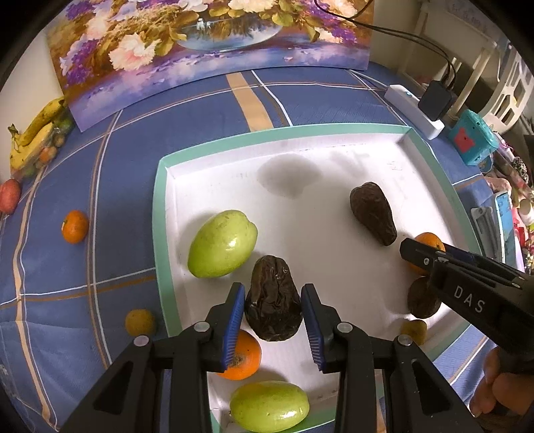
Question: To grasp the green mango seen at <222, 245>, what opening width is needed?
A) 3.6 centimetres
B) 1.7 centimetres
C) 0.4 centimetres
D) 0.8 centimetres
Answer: A

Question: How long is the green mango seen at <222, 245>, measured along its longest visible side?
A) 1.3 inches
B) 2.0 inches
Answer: B

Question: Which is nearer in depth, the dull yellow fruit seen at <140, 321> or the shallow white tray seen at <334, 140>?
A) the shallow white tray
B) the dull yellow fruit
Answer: B

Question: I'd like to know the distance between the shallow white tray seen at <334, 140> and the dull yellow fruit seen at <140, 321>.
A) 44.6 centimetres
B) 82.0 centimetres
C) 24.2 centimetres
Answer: C

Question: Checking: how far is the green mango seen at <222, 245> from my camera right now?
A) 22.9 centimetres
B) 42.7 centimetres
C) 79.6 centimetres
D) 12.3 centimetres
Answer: D

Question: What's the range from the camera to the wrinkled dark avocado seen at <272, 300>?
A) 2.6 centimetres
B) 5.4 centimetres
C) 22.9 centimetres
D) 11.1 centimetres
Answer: D

